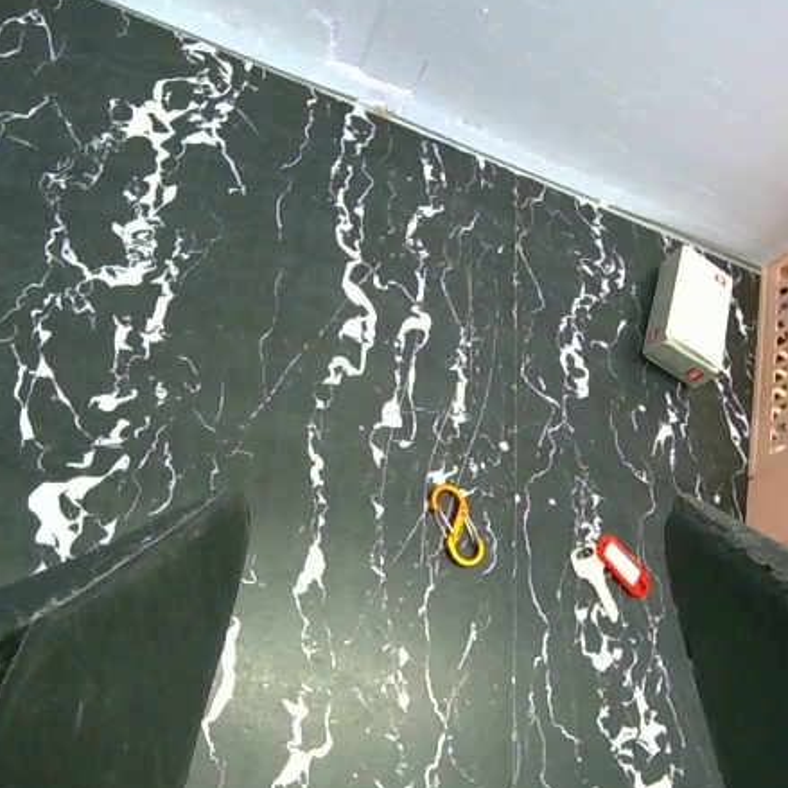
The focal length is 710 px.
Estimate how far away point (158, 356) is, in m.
0.387
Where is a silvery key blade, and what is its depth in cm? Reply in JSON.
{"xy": [587, 564], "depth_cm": 46.0}
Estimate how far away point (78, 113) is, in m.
0.423
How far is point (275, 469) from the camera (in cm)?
39.0
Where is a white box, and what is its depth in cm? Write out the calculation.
Position in the image: (695, 289)
Edges: (652, 311), (727, 319)
Span in pixels = sqrt((727 - 652)^2 + (319 - 311)^2) = 75 px
True span ≈ 6.5 cm
Distance = focal length * true span / span in pixels = 710 * 6.5 / 75 = 61.5 cm
